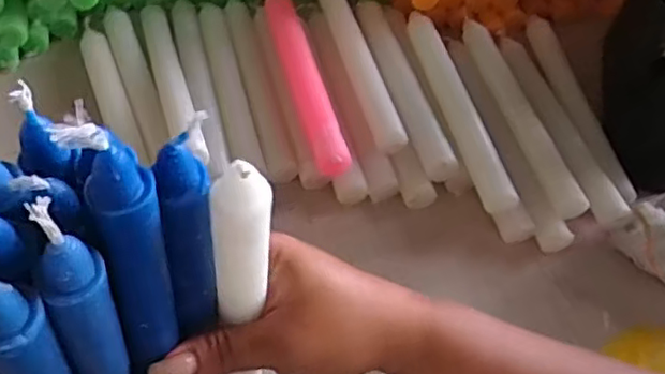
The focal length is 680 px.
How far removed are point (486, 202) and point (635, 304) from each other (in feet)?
0.38

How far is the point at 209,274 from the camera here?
28.9 centimetres

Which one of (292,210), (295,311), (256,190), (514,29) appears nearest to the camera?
(256,190)

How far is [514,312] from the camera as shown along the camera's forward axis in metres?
0.46

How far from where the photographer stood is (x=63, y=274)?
215 mm

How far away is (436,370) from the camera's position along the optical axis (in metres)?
0.33

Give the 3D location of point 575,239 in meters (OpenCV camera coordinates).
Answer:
(0.162, 0.034, 0.462)

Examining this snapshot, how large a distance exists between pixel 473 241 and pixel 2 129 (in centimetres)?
35.2

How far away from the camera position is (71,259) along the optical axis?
215 millimetres

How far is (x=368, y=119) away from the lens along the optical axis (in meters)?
0.50

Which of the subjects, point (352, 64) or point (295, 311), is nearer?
point (295, 311)

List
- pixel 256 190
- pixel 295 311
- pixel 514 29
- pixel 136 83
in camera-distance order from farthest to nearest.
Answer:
1. pixel 514 29
2. pixel 136 83
3. pixel 295 311
4. pixel 256 190

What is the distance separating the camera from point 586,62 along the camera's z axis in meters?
0.62

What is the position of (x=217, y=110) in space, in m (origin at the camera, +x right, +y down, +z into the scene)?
(-0.086, -0.057, 0.502)

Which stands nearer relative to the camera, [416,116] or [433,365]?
[433,365]

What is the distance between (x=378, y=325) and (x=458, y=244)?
16.8 centimetres

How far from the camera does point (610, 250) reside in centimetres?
46.2

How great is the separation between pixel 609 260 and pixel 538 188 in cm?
6.5

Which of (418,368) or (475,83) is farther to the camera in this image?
(475,83)

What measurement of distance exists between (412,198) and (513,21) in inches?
8.69

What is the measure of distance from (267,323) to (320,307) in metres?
0.02

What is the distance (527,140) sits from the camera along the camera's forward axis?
1.625 ft

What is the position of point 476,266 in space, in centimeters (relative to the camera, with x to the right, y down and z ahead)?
(9.6, 5.2, 46.3)
